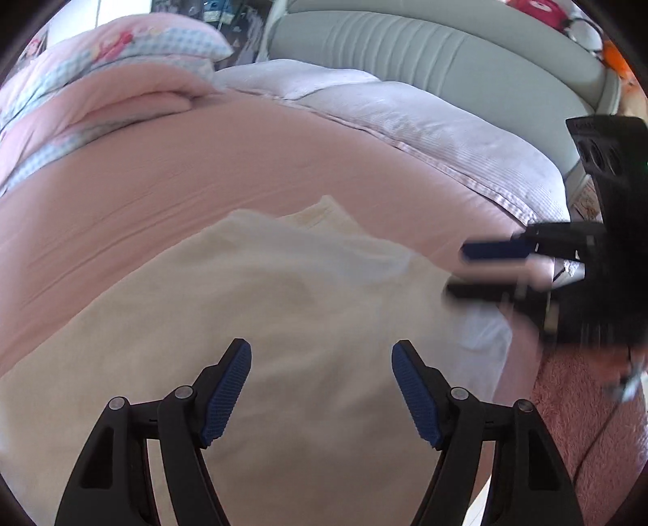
What's the depth of pixel [211, 164] in this frame? Measure in meters. Just the number.
0.277

From the camera, how far is pixel [280, 303]? Measure in meters. Just the number.
0.166

Which is nearer to the camera, would you say: pixel [444, 219] or pixel [341, 107]?
pixel [444, 219]

Work out how far pixel [374, 376] is from the camera's viewpoint. Measure in meters. Just the number.
0.146

Is pixel [269, 195] nearer than 0.1 m to the camera or not?
no

Looking at this photo, what's the depth of pixel [320, 211]? Measure in meters. Just the number.
0.240

